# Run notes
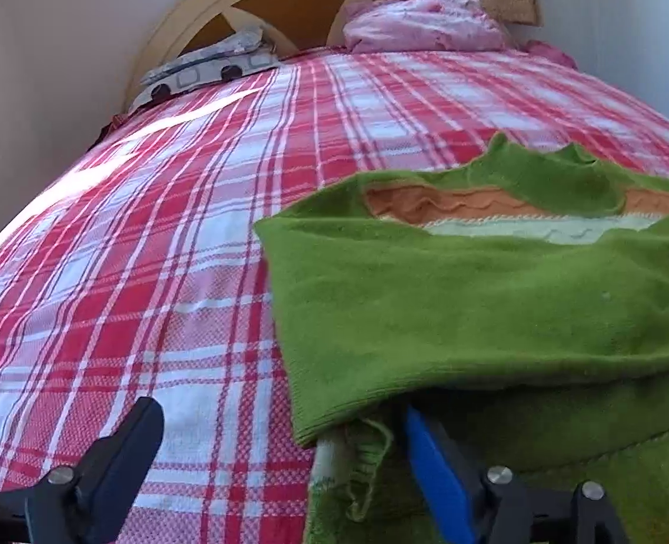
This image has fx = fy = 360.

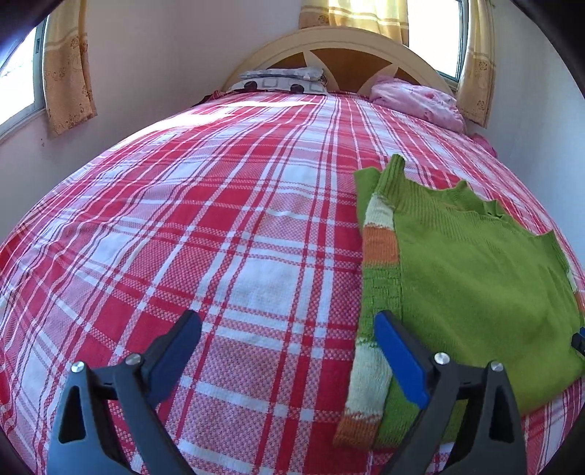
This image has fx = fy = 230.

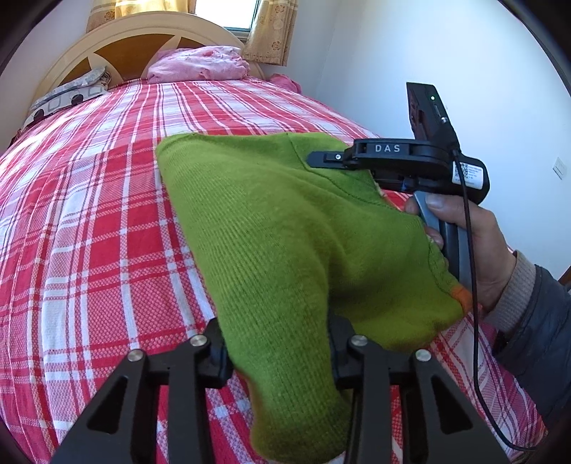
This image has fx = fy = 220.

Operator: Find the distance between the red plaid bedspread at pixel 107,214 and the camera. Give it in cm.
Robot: The depth at the red plaid bedspread at pixel 107,214 is 16.7 cm.
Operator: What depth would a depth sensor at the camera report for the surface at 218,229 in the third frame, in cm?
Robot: The z-distance from the camera to the surface at 218,229 in the third frame is 10.2 cm.
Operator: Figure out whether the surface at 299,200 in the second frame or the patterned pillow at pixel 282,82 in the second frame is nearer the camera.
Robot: Measured from the camera, the closer of the patterned pillow at pixel 282,82 in the second frame and the surface at 299,200 in the second frame is the surface at 299,200 in the second frame.
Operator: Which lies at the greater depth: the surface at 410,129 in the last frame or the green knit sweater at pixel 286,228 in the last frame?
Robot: Depth comparison of the surface at 410,129 in the last frame and the green knit sweater at pixel 286,228 in the last frame: the farther is the surface at 410,129 in the last frame.
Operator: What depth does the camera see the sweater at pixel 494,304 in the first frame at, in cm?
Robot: The range from the camera to the sweater at pixel 494,304 in the first frame is 14.3 cm.
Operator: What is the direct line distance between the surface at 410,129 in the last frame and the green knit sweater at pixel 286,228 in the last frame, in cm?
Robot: The distance separating the surface at 410,129 in the last frame and the green knit sweater at pixel 286,228 in the last frame is roughly 158.0 cm.
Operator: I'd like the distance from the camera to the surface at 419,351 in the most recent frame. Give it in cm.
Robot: The surface at 419,351 in the most recent frame has a depth from the camera of 6.5 cm.
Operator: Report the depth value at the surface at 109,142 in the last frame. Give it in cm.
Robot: The distance from the camera to the surface at 109,142 in the last frame is 27.7 cm.
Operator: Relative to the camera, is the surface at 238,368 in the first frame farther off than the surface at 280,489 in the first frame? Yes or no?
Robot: Yes
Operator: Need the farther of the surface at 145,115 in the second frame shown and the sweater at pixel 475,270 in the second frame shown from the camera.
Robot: Of the surface at 145,115 in the second frame shown and the sweater at pixel 475,270 in the second frame shown, the more distant from the viewpoint is the surface at 145,115 in the second frame shown.
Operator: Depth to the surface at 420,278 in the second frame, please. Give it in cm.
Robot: Relative to the camera, the surface at 420,278 in the second frame sits at a depth of 12.3 cm.
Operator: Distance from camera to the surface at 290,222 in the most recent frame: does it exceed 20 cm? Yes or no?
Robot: No
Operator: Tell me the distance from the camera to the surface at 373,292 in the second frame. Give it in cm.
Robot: As far as I can tell, the surface at 373,292 in the second frame is 12.4 cm from the camera.
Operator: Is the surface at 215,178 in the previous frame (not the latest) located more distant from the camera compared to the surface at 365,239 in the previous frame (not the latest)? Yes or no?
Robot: Yes
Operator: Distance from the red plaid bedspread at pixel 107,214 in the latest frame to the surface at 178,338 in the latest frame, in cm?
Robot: A straight line from the surface at 178,338 in the latest frame to the red plaid bedspread at pixel 107,214 in the latest frame would be 15.0 cm long.
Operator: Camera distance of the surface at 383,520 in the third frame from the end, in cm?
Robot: Looking through the camera, the surface at 383,520 in the third frame from the end is about 9.9 cm away.
